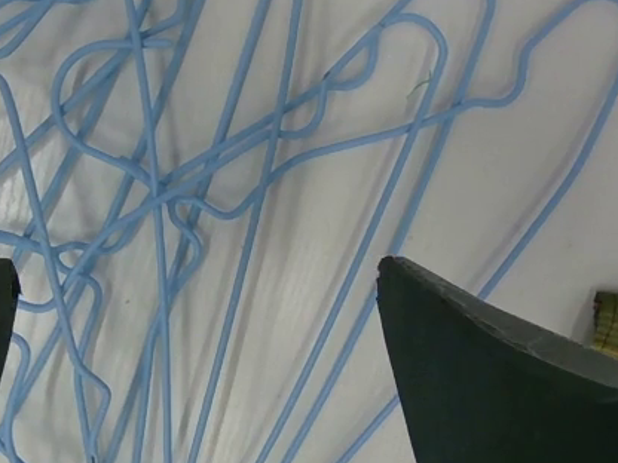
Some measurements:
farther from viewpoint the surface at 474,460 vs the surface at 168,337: The surface at 168,337.
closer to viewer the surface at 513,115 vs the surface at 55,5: The surface at 55,5.
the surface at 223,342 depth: 0.312 metres.
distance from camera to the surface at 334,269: 0.316 metres.
